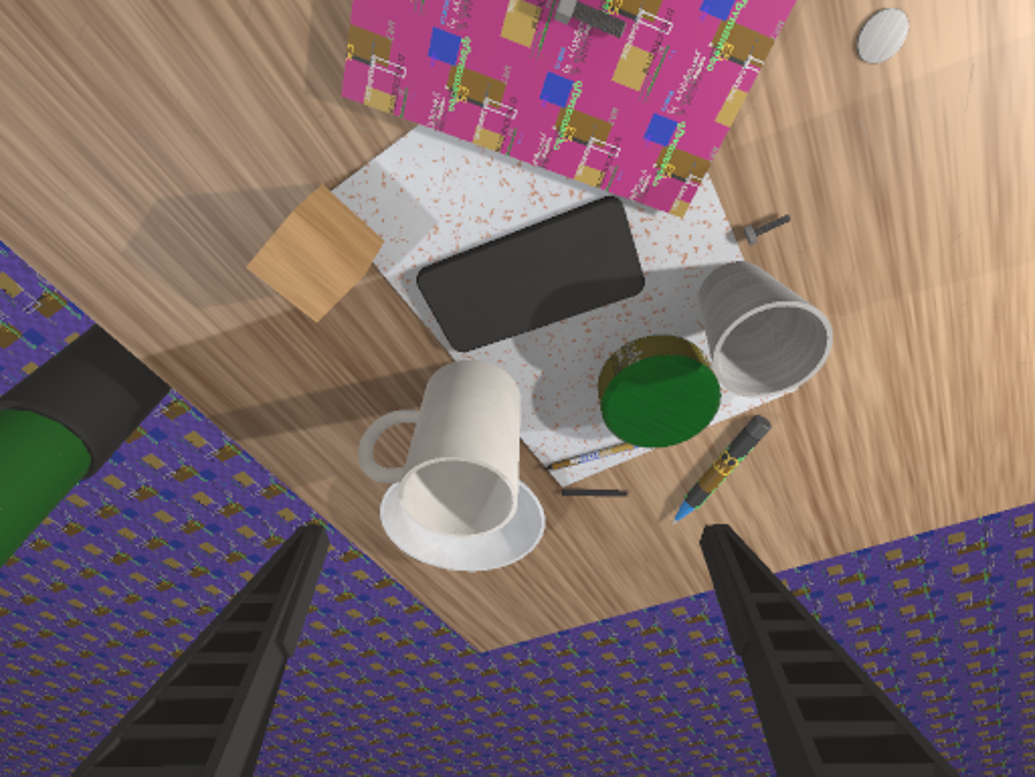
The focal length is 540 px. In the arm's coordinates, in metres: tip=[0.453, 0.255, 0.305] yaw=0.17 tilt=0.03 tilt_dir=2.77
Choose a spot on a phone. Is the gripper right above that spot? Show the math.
Phone: pixel (534, 276)
Where the gripper would land: (527, 178)
Offset right in the image ≈ 0.005 m
Offset up in the image ≈ -0.060 m
Image right, in the arm's axes = (cos(yaw), sin(yaw)) = (cos(0.17), sin(0.17)) = (0.986, 0.169)
Image up, in the arm's axes = (-sin(yaw), cos(yaw)) = (-0.169, 0.986)
Move = offset right * image right + offset up * image up = 0.005 * (0.986, 0.169) + (-0.060) * (-0.169, 0.986) = (0.015, -0.058) m
Goal = tip + move = (0.453, 0.255) + (0.015, -0.058) = (0.468, 0.197) m
Distance to move = sqrt(0.015^2 + (-0.058)^2) = 0.060 m
Lined up (within 0.02 m)? 0.060 >= 0.02, so no
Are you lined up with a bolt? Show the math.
Bolt: pixel (589, 17)
Where the gripper would land: (527, 178)
Offset right in the image ≈ 0.029 m
Offset up in the image ≈ 0.081 m
Image right, in the arm's axes = (cos(yaw), sin(yaw)) = (cos(0.17), sin(0.17)) = (0.986, 0.169)
Image up, in the arm's axes = (-sin(yaw), cos(yaw)) = (-0.169, 0.986)
Move = offset right * image right + offset up * image up = 0.029 * (0.986, 0.169) + 0.081 * (-0.169, 0.986) = (0.015, 0.085) m
Goal = tip + move = (0.453, 0.255) + (0.015, 0.085) = (0.468, 0.340) m
Distance to move = sqrt(0.015^2 + 0.085^2) = 0.086 m
Lined up (within 0.02 m)? 0.086 >= 0.02, so no
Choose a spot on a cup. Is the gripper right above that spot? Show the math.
Cup: pixel (765, 338)
Where the gripper would land: (527, 178)
Offset right in the image ≈ 0.157 m
Offset up in the image ≈ -0.092 m
Image right, in the arm's axes = (cos(yaw), sin(yaw)) = (cos(0.17), sin(0.17)) = (0.986, 0.169)
Image up, in the arm's axes = (-sin(yaw), cos(yaw)) = (-0.169, 0.986)
Move = offset right * image right + offset up * image up = 0.157 * (0.986, 0.169) + (-0.092) * (-0.169, 0.986) = (0.170, -0.064) m
Goal = tip + move = (0.453, 0.255) + (0.170, -0.064) = (0.623, 0.191) m
Distance to move = sqrt(0.170^2 + (-0.064)^2) = 0.182 m
Lined up (within 0.02 m)? 0.182 >= 0.02, so no
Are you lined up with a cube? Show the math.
Cube: pixel (318, 253)
Where the gripper would land: (527, 178)
Offset right in the image ≈ -0.119 m
Offset up in the image ≈ -0.028 m
Image right, in the arm's axes = (cos(yaw), sin(yaw)) = (cos(0.17), sin(0.17)) = (0.986, 0.169)
Image up, in the arm's axes = (-sin(yaw), cos(yaw)) = (-0.169, 0.986)
Move = offset right * image right + offset up * image up = -0.119 * (0.986, 0.169) + (-0.028) * (-0.169, 0.986) = (-0.113, -0.048) m
Goal = tip + move = (0.453, 0.255) + (-0.113, -0.048) = (0.340, 0.207) m
Distance to move = sqrt((-0.113)^2 + (-0.048)^2) = 0.123 m
Lined up (within 0.02 m)? 0.123 >= 0.02, so no
